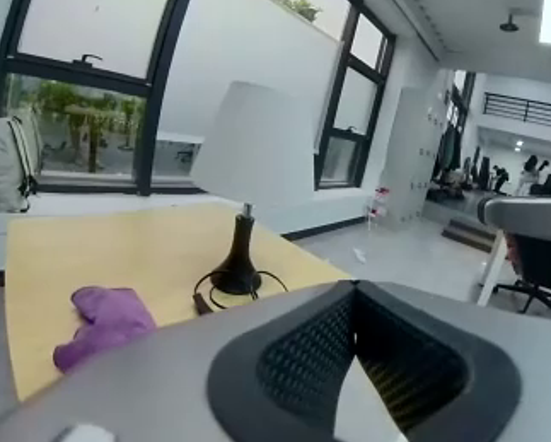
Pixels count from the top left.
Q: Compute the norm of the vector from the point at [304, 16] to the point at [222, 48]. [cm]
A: Straight line: 87.8 cm.
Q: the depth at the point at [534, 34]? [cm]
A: 145.8 cm, roughly.
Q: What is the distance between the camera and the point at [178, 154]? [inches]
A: Approximately 71.2 in.
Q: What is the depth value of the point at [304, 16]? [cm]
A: Close to 181.3 cm.
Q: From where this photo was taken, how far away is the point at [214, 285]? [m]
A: Its depth is about 0.501 m.
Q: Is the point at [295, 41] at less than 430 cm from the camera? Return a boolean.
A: true
